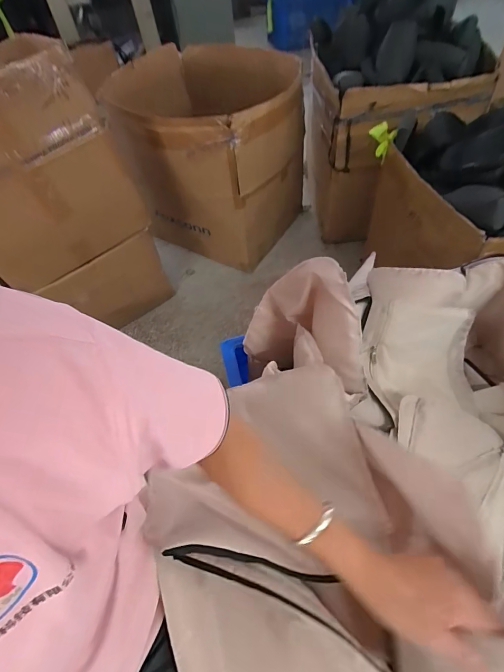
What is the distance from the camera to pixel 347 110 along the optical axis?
1.070 meters

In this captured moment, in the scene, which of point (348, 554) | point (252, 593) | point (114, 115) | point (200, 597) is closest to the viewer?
point (348, 554)

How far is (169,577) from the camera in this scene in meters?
0.383

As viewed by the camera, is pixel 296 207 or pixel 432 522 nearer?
pixel 432 522

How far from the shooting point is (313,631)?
0.408 m

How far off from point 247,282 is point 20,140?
0.811 meters

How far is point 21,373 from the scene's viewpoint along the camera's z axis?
0.532 ft

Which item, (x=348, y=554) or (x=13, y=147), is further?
(x=13, y=147)

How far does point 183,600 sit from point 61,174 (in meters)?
0.958

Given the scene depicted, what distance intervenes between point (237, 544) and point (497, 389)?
2.080 feet

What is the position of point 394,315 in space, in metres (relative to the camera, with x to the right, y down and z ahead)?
(0.269, -0.039, 0.683)

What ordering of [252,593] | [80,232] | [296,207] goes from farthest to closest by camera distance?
[296,207], [80,232], [252,593]

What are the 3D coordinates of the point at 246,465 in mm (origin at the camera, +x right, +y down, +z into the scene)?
(-7, 152, 424)

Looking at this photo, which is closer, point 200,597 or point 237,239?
point 200,597

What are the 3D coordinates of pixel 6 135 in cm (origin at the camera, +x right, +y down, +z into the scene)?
(-55.5, -45.4, 81.7)

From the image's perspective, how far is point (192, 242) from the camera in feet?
4.834

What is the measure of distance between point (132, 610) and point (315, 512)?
8.01 inches

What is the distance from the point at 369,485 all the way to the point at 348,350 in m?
0.190

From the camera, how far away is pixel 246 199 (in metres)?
1.191

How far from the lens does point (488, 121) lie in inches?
36.09

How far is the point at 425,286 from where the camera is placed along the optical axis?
663 mm

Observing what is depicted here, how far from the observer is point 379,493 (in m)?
0.440

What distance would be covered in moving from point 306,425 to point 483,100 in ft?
3.749
